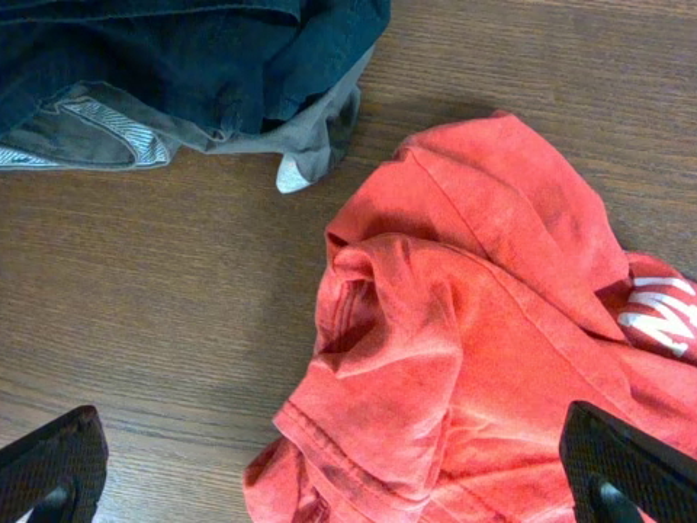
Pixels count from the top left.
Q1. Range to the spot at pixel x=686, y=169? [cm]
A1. 25.8 cm

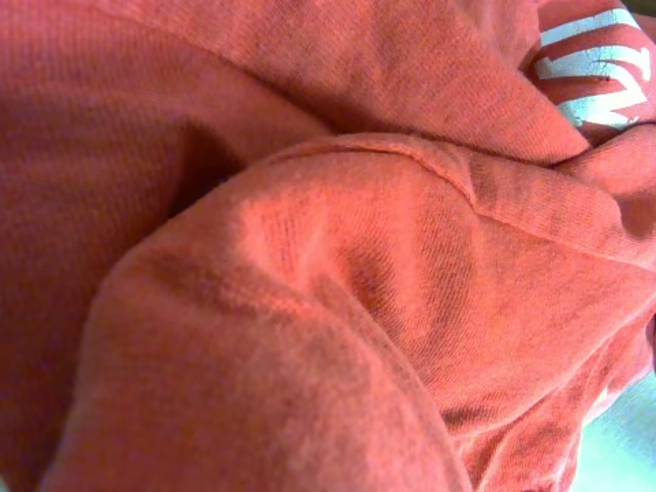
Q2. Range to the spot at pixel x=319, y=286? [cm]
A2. 6.8 cm

